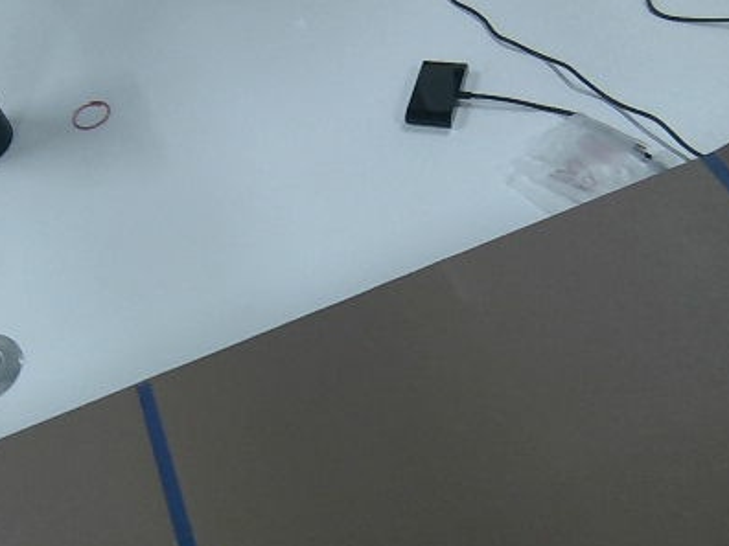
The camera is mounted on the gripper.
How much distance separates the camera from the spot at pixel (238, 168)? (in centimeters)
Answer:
~78 centimeters.
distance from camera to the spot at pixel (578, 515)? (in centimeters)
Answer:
~45 centimeters.
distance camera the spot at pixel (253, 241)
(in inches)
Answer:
~29 inches.
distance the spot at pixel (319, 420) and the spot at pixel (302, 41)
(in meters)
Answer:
~0.49 meters.
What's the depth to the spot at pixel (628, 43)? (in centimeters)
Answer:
~81 centimeters.
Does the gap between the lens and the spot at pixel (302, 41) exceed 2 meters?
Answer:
No.
